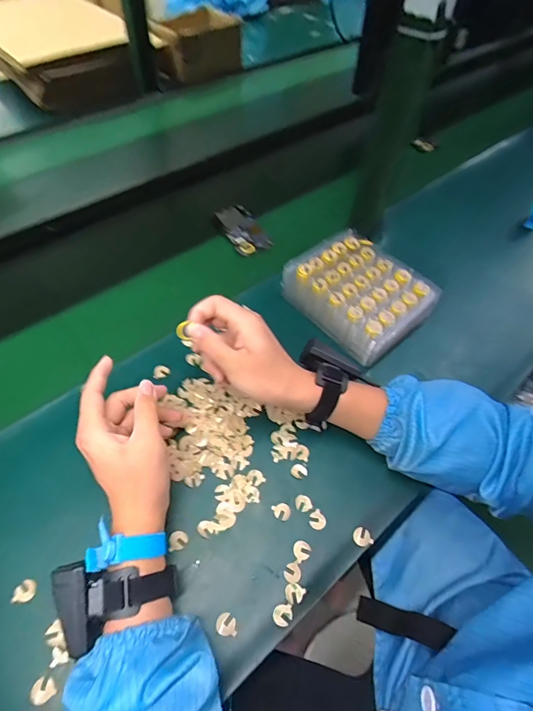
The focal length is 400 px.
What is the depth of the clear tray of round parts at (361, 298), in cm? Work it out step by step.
Edge pixels: (307, 250), (406, 337)
Real span ≈ 18.5 cm
Apparent span = √((406 - 307)² + (337 - 250)²) = 132 px
Distance = focal length · real span / apparent span = 400 · 18.5 / 132 = 56.1 cm
